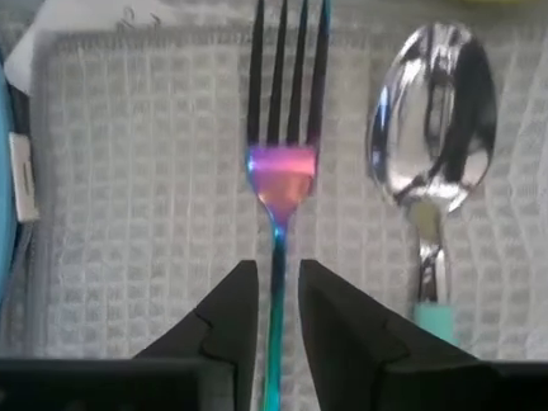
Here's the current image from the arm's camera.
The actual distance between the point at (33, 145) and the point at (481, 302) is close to 154mm.
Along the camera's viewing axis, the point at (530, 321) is 141mm out.
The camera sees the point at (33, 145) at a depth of 126mm.
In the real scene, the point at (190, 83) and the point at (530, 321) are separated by 135mm, point to point.
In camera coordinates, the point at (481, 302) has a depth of 139mm.
